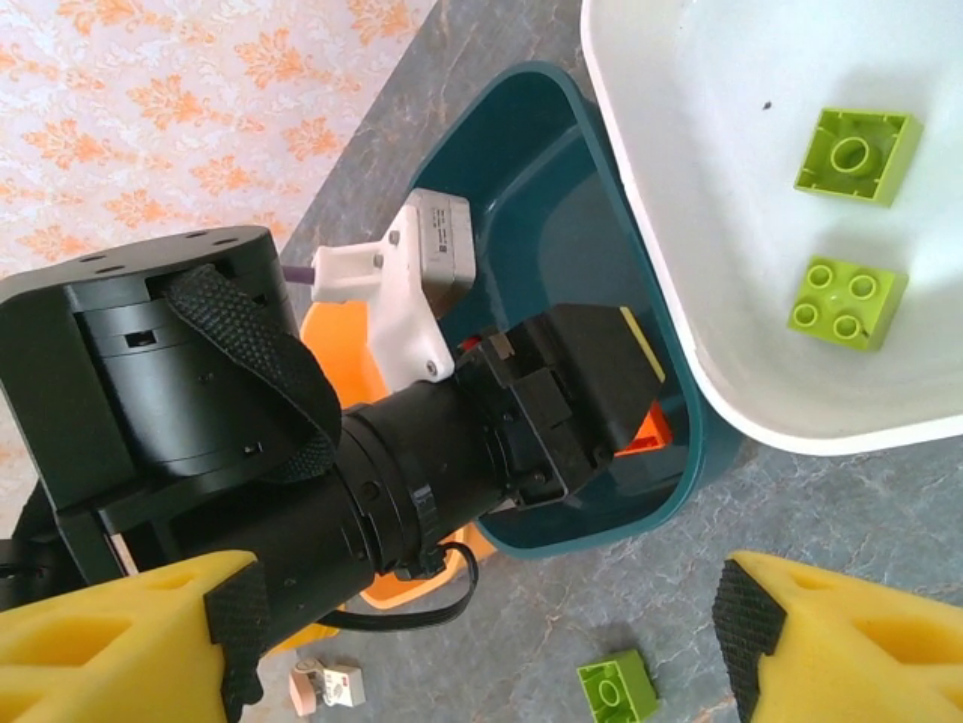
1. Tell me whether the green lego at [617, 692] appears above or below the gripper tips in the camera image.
Below.
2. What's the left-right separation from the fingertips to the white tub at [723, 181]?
Right 4.4 inches.
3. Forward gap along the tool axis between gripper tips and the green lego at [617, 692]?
About 5.3 inches.
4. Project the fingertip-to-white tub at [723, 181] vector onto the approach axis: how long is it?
About 8.7 inches.
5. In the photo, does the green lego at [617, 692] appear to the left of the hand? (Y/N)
N.
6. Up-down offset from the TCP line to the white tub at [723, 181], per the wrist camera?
Up 1.0 inches.
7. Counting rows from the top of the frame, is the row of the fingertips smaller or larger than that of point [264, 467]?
Larger.
